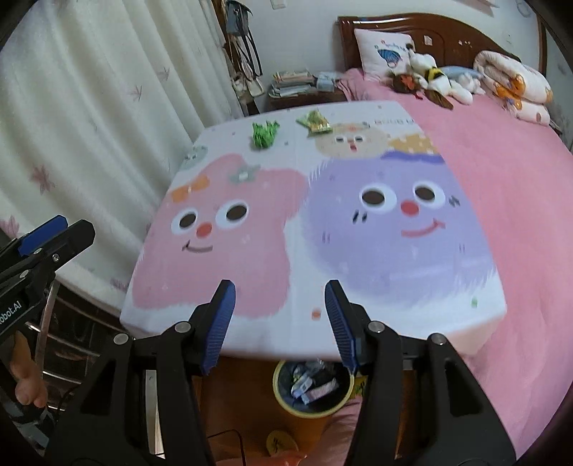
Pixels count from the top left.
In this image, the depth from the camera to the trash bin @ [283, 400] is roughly 20 inches.
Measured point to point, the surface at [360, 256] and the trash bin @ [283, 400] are 21 inches apart.
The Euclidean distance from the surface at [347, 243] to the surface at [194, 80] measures 33 inches.
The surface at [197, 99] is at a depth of 29 inches.
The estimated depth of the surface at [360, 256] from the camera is 12 inches.
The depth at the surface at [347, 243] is 12 inches.
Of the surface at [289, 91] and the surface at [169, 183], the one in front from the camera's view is the surface at [169, 183].
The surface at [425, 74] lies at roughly 33 inches from the camera.
